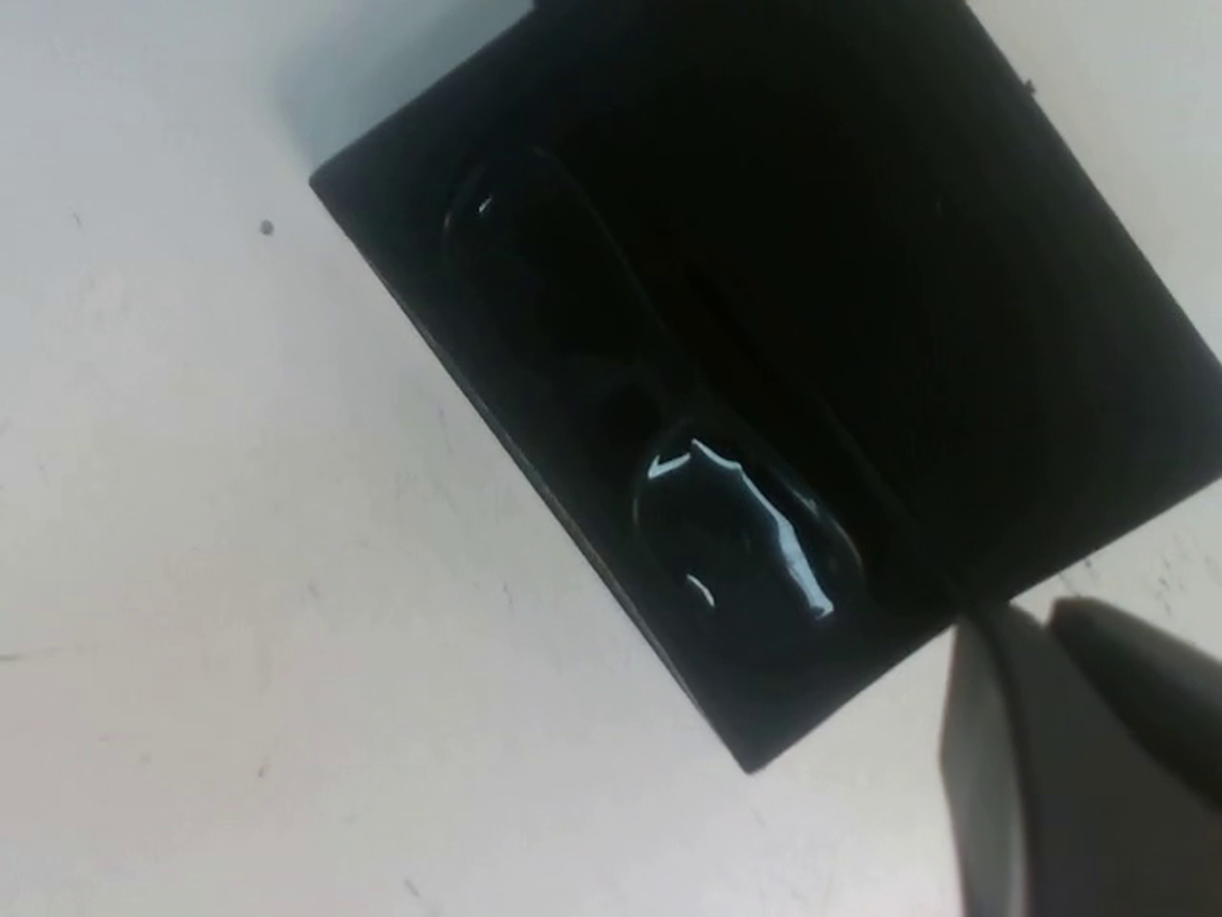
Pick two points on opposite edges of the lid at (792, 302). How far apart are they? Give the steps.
Physical size ≈ 13.3 cm
Edge pixels: (538, 492), (1045, 116)
Apparent size = sqrt((1045 - 538)^2 + (492 - 116)^2) = 631 px
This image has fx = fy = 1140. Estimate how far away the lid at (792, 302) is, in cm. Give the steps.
Depth = focal length * physical size / apparent size = 1140 * 13.3 / 631 = 24.0 cm
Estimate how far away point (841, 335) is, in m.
0.249
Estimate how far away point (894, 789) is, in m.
0.291
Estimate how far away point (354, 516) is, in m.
0.286
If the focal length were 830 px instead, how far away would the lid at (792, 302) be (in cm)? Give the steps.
Depth = focal length * physical size / apparent size = 830 * 13.3 / 631 = 17.5 cm
